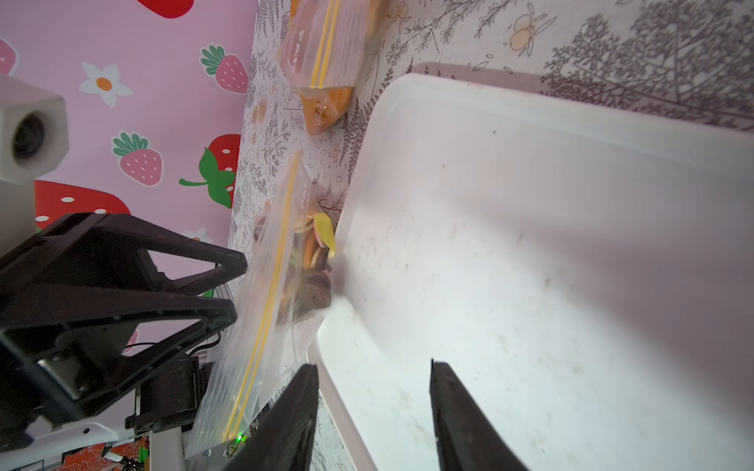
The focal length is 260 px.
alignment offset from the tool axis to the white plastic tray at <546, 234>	0.082 metres to the right, 0.030 metres up
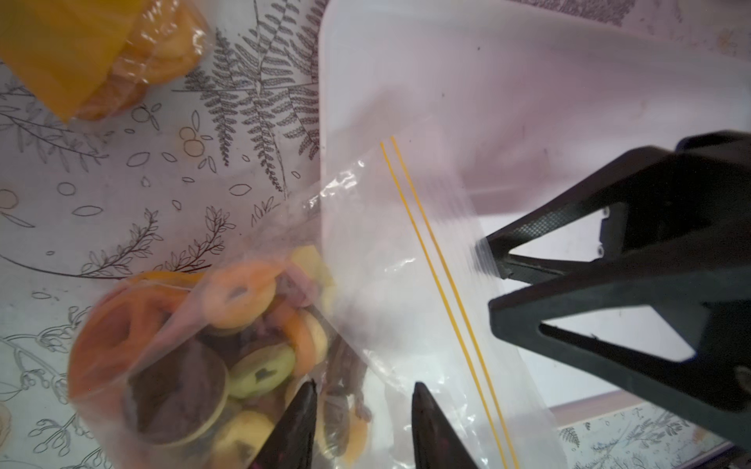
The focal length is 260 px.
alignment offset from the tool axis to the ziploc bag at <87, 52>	0.099 metres to the left, 0.103 metres up
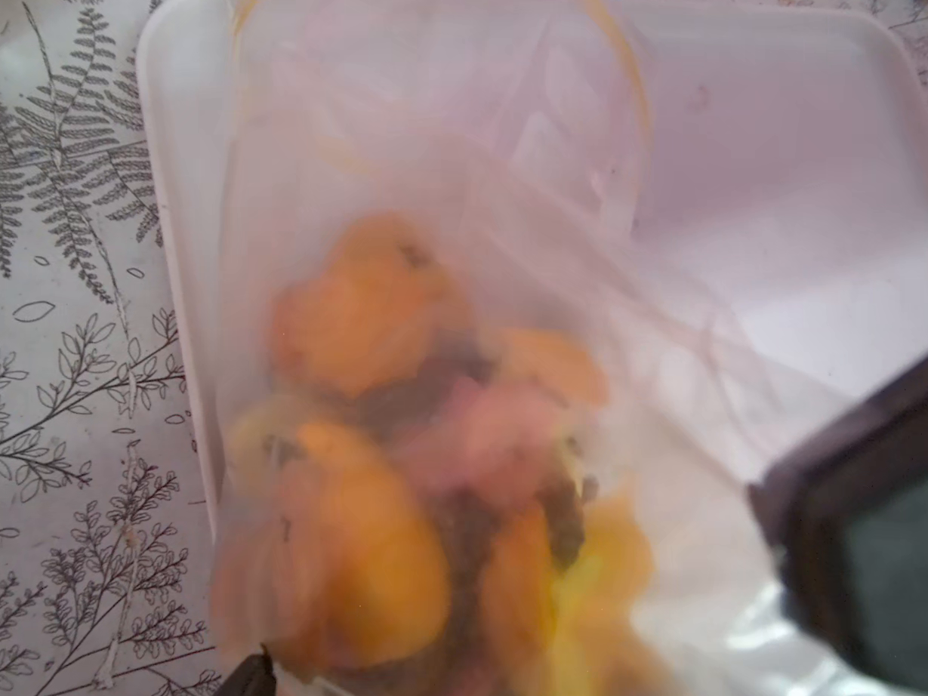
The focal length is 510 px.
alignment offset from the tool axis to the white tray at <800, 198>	0.170 metres to the right, 0.054 metres up
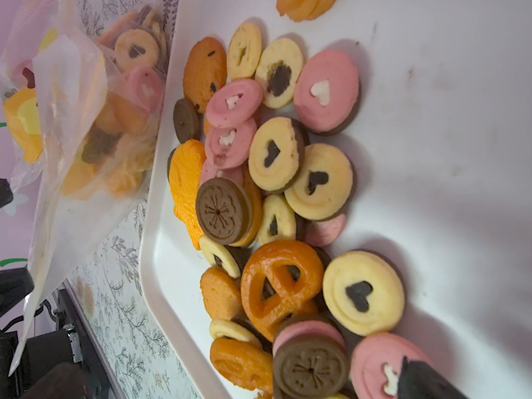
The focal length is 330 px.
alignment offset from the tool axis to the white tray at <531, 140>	0.084 metres to the right, 0.058 metres up
